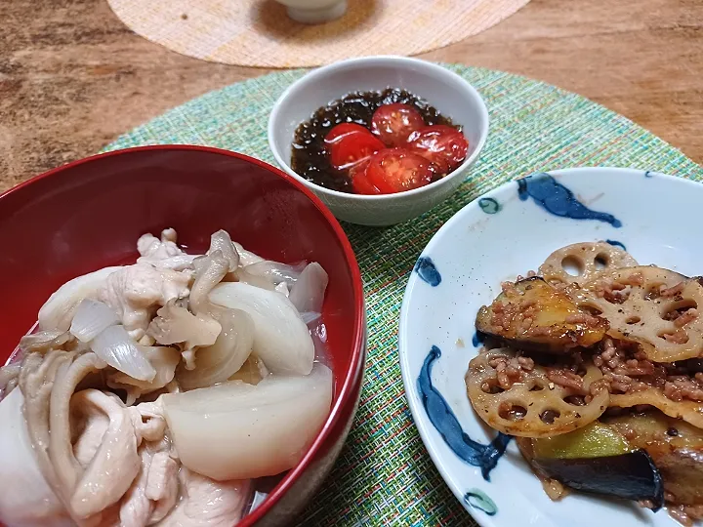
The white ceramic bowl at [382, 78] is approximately 4.3 inches in width.
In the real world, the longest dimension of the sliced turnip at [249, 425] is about 2.0 inches.
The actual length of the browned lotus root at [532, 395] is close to 2.0 inches.
